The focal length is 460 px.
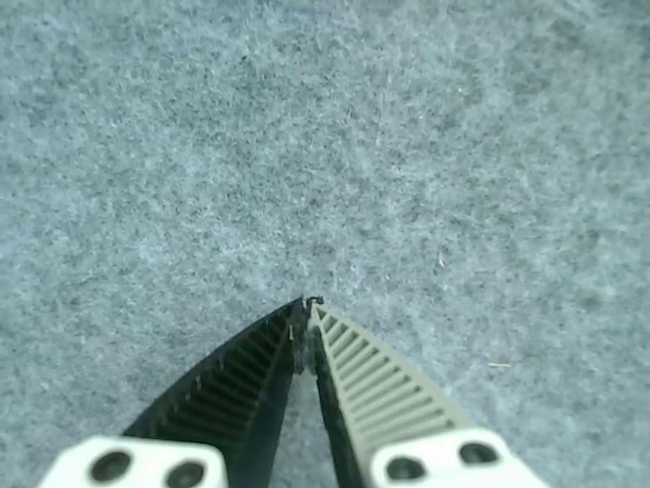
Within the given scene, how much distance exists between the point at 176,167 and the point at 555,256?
10.6cm

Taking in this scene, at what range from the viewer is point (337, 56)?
0.399ft

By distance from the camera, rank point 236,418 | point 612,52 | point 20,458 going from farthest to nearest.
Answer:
1. point 20,458
2. point 612,52
3. point 236,418

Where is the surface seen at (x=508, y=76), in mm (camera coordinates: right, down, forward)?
(47, -43, 118)

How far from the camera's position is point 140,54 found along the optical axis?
0.411 ft

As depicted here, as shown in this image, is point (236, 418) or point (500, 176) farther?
point (500, 176)

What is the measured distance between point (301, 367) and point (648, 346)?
0.10 meters

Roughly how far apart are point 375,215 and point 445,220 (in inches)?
0.74

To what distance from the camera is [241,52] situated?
0.405 feet

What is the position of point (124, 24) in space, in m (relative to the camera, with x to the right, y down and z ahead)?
(-0.054, -0.059, 0.125)

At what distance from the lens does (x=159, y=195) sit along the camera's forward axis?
130 millimetres

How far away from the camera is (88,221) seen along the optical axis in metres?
0.13

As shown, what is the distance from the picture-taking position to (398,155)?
12.3 centimetres

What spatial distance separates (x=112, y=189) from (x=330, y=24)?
2.97 inches

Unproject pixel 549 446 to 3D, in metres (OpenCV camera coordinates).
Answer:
(0.064, 0.058, 0.131)

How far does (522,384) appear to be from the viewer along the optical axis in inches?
5.06

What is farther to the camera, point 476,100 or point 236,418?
point 476,100

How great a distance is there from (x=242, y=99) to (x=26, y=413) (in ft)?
0.38

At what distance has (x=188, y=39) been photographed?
0.407 ft

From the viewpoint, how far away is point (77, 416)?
140 millimetres

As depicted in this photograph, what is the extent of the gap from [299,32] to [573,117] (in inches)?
2.93

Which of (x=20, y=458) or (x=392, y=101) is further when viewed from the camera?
(x=20, y=458)

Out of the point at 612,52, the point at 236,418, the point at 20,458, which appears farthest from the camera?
the point at 20,458
